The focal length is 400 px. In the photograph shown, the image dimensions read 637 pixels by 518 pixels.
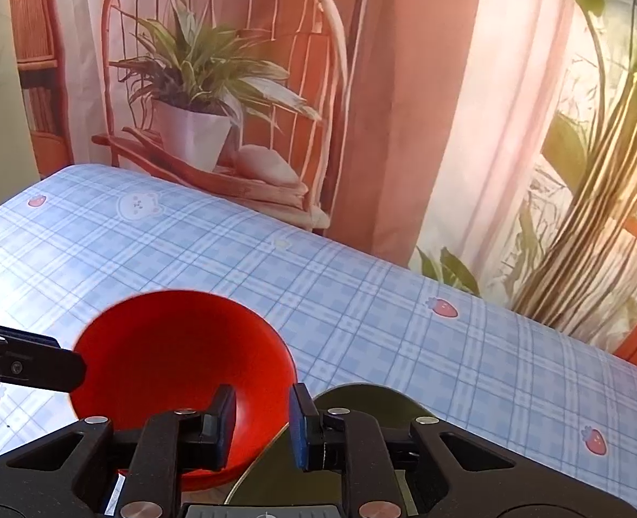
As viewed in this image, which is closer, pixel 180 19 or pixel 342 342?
pixel 342 342

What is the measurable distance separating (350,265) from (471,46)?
0.792ft

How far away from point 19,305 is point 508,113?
0.470m

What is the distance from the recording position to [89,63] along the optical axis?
54.3 cm

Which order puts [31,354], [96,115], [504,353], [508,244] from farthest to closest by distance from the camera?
1. [96,115]
2. [508,244]
3. [504,353]
4. [31,354]

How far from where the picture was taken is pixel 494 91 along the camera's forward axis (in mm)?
338

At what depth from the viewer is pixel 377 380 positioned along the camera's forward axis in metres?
0.277

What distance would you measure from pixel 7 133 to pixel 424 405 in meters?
1.081

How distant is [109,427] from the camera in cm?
7.7

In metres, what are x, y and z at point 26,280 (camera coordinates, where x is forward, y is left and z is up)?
(0.299, 0.259, -0.014)

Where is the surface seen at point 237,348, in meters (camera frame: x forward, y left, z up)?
(0.202, 0.041, -0.045)

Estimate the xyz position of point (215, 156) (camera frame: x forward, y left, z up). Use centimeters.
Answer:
(52.6, 13.5, 14.0)

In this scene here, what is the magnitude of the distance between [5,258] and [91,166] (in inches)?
8.42

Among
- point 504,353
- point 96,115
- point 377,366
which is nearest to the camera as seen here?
point 377,366

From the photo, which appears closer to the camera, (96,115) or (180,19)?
(180,19)

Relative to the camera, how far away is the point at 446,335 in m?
0.324

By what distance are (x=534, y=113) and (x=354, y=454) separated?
1.213ft

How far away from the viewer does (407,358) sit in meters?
0.298

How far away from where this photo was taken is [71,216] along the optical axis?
0.381 m

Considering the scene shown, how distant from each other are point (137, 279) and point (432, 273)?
0.331 metres

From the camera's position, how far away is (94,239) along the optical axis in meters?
0.356

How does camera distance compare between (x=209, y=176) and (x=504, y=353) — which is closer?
(x=504, y=353)

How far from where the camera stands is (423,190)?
0.434 metres
